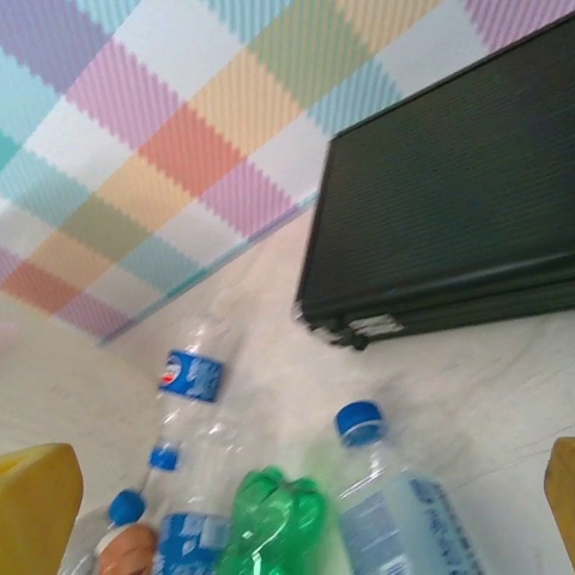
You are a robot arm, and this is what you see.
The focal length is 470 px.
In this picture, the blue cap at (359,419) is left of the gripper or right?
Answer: I'd say right.
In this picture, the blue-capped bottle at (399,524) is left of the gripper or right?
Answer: I'd say right.
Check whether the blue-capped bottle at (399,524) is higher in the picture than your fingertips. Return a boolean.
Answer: False.
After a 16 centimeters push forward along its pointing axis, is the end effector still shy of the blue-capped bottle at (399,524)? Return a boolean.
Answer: False
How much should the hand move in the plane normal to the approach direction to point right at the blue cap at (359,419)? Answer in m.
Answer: Move the gripper 0.033 meters right and 0.137 meters down.
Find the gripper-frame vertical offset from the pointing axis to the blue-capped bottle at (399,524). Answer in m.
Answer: It's 0.138 meters down.
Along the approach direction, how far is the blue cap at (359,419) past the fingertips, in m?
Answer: 0.167 meters forward.
